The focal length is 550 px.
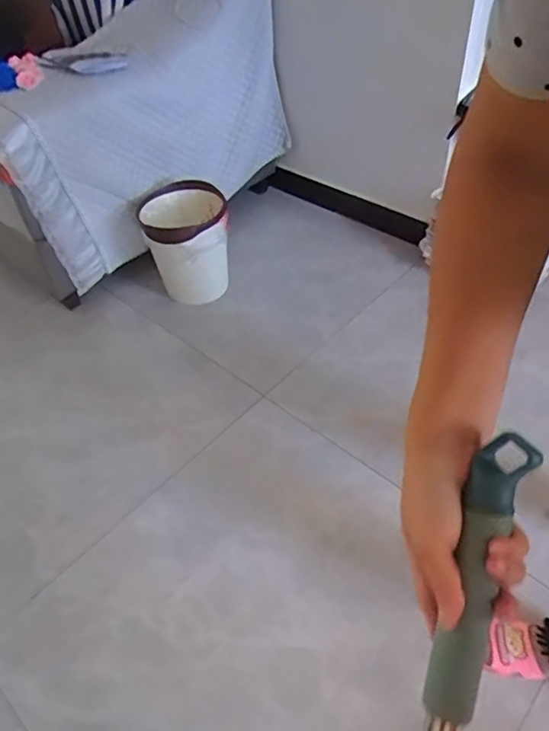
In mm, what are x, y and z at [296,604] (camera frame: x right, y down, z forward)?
(44, 468, 1067)

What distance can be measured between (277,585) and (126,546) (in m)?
0.332

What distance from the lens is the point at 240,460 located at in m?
1.289

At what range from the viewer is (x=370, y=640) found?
100.2cm

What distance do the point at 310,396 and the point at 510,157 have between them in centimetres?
113.5

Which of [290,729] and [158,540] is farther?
[158,540]

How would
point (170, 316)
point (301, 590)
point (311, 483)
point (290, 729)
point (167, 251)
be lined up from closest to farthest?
point (290, 729)
point (301, 590)
point (311, 483)
point (167, 251)
point (170, 316)

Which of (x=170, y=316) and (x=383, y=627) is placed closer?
(x=383, y=627)

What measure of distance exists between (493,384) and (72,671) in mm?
1000

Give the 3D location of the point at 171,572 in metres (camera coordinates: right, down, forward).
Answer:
(-0.212, 0.424, 1.119)

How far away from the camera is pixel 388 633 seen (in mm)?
1004

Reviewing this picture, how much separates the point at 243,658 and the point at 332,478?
41.3cm

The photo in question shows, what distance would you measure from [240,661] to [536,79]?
1.016 meters

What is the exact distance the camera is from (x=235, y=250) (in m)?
1.856

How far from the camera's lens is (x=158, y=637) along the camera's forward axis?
1.024m

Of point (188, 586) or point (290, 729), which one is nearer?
point (290, 729)

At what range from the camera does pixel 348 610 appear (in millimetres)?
1045

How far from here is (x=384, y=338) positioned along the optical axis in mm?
1567

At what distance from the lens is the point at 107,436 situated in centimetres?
142.7

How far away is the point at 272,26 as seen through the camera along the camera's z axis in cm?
173.6

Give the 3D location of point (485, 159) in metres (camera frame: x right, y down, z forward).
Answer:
(0.130, -0.127, 0.337)

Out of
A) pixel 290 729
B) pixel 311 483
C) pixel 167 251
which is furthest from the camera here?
pixel 167 251

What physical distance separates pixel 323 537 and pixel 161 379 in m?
0.721
